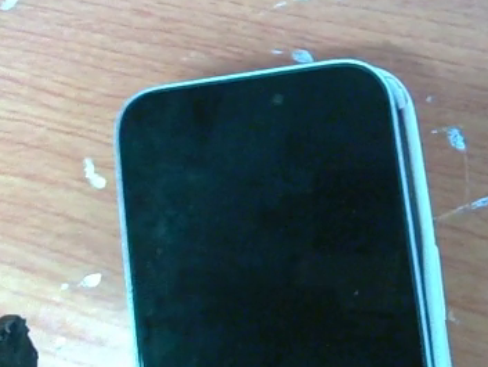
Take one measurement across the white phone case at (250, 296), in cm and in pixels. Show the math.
True size ≈ 7.9 cm
Edges: (130, 312), (441, 273)
Size in pixels = √((441 − 130)² + (312 − 273)²) = 313 px
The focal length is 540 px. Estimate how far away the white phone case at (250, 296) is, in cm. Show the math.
Distance from the camera = focal length × true size ÷ size in pixels = 540 × 7.9 ÷ 313 = 13.6 cm
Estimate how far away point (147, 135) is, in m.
0.14
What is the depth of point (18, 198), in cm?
17.2
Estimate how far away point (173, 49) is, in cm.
16.6
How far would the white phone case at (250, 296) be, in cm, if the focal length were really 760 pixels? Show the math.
Distance from the camera = focal length × true size ÷ size in pixels = 760 × 7.9 ÷ 313 = 19.2 cm
